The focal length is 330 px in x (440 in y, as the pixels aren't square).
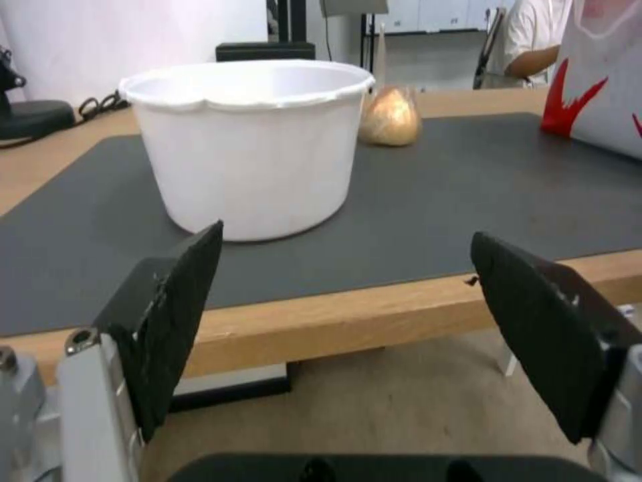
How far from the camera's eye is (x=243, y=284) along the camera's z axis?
24.4 centimetres

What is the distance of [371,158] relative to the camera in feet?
1.434

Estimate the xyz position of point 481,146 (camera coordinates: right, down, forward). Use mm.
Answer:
(237, -105, 477)

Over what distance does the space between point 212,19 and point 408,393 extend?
103.7 cm

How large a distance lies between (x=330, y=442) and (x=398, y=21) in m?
2.569

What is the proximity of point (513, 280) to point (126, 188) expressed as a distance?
15.41 inches

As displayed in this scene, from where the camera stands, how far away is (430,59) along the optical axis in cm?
300.9

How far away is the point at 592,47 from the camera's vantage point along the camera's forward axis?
0.429 meters

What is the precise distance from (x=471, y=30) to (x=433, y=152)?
2.998 m

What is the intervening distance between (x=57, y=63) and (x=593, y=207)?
0.966 metres

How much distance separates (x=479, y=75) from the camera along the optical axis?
2243 mm

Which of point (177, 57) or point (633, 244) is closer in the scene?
point (633, 244)

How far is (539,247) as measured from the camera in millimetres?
277

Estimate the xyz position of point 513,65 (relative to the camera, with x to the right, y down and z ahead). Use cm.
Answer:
(112.0, -76.5, 187.1)

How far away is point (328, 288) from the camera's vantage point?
24.1 centimetres

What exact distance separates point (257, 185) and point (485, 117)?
533mm

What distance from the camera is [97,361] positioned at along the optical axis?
6.9cm

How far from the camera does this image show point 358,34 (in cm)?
279.1

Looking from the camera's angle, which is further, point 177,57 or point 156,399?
point 177,57

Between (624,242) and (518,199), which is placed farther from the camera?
(518,199)

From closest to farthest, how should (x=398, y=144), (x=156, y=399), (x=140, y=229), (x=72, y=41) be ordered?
(x=156, y=399)
(x=140, y=229)
(x=398, y=144)
(x=72, y=41)

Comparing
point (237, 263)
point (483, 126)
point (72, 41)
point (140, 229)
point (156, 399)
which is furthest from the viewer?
point (72, 41)

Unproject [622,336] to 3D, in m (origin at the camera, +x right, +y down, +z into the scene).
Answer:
(0.069, 0.016, 0.074)
